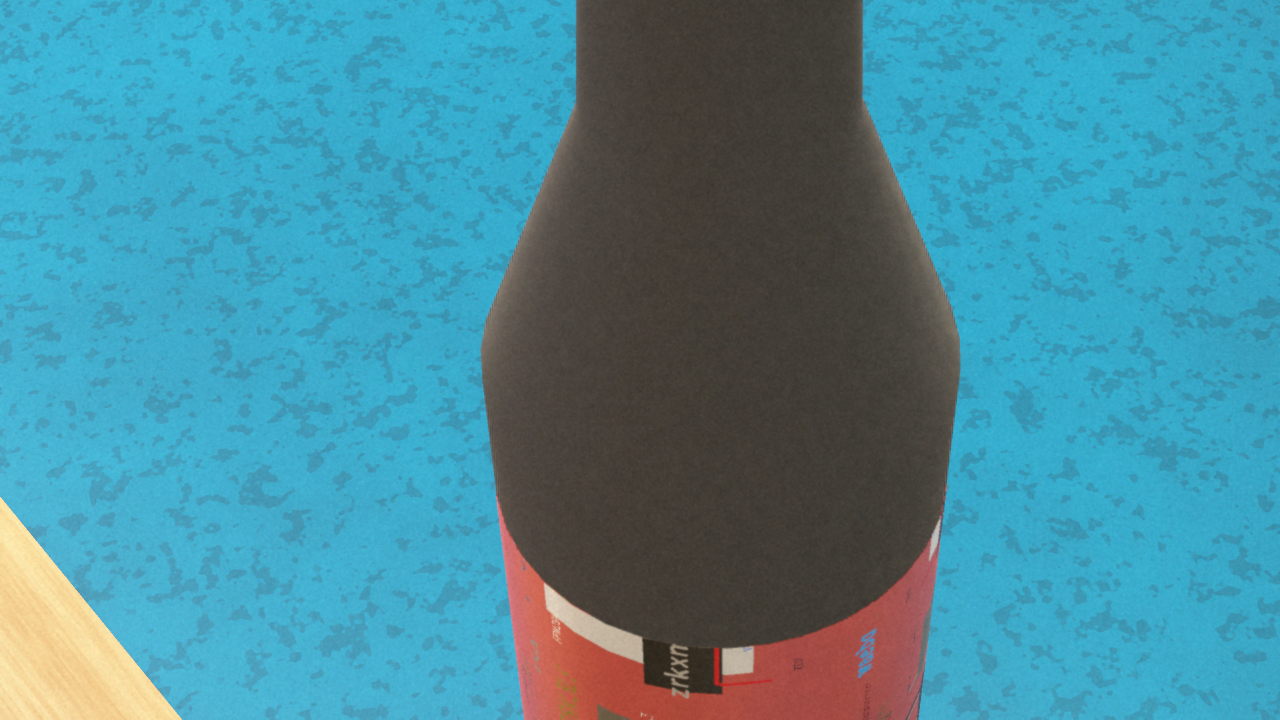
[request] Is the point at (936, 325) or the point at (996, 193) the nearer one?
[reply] The point at (936, 325).
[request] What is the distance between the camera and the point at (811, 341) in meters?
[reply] 0.240 metres.
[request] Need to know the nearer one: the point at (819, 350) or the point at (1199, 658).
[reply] The point at (819, 350).
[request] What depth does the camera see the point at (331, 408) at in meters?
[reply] 0.448 metres.
